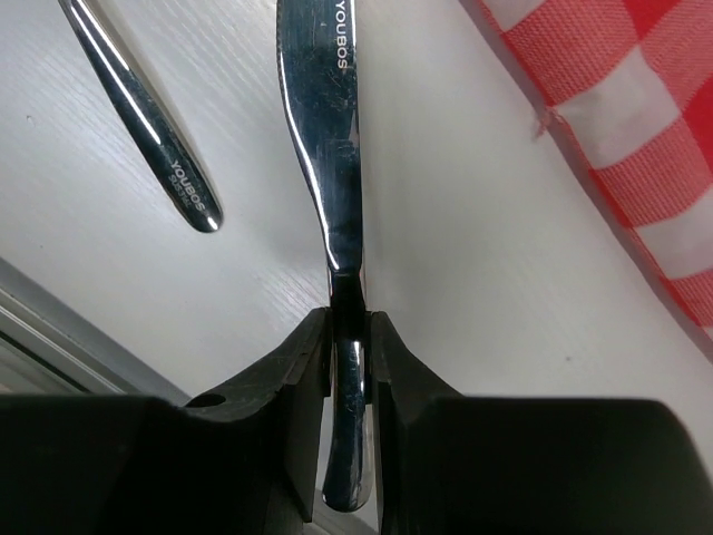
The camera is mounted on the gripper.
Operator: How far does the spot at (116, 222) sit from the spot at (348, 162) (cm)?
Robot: 9.4 cm
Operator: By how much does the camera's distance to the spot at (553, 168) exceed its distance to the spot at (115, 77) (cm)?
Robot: 2.5 cm
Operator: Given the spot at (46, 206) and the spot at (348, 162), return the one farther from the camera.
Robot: the spot at (46, 206)
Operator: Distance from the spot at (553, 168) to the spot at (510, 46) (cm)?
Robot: 5.0 cm
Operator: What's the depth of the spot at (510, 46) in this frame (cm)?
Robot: 13.5 cm
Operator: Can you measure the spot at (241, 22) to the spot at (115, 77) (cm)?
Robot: 4.4 cm
